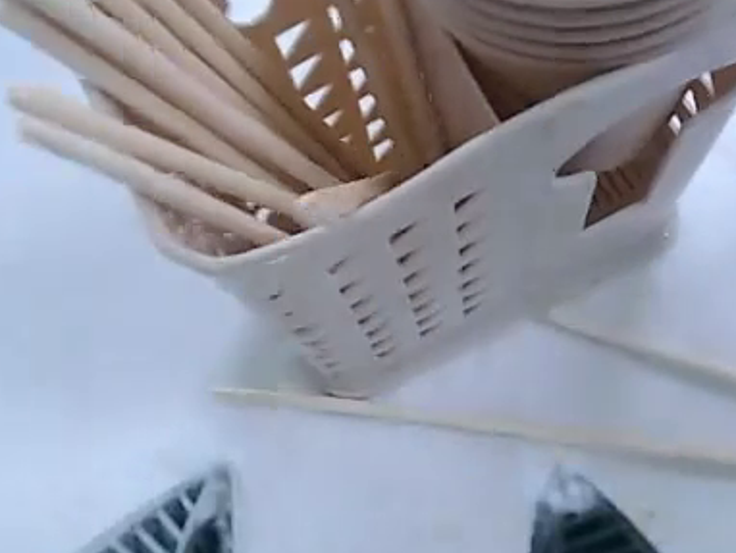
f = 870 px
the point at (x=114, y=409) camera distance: 31 cm
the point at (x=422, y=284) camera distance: 23 cm
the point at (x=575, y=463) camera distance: 30 cm
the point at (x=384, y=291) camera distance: 22 cm
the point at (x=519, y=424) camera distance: 30 cm
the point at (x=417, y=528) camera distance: 29 cm
